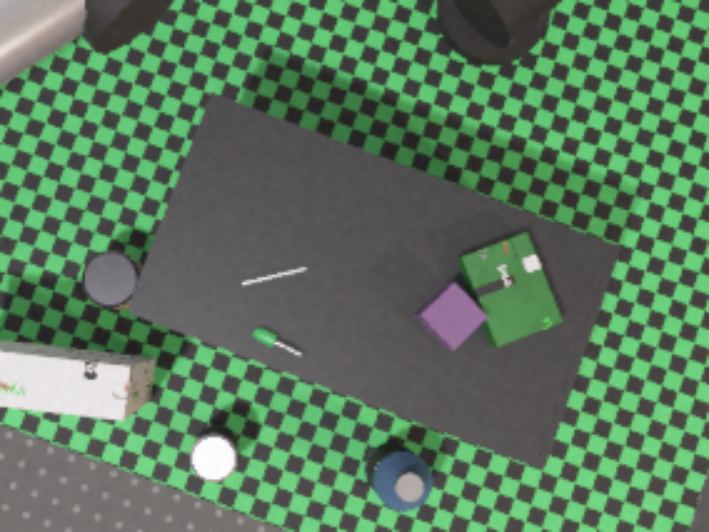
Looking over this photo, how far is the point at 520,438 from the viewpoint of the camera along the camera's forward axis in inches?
44.59

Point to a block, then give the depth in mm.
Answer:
[450, 315], 1086 mm

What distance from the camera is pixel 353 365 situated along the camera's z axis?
1.121 meters

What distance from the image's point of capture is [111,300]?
4.137 feet

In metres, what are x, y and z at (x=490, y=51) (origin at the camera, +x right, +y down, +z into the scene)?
(0.168, -0.266, 1.407)

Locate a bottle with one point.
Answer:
[398, 475]

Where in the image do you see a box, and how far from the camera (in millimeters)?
[36,378], 1076 millimeters

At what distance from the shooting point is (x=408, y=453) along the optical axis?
1.293 metres

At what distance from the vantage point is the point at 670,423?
1.437 m

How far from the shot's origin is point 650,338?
1.441 m

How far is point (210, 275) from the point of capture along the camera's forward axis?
3.651 feet

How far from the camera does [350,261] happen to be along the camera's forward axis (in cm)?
112.7
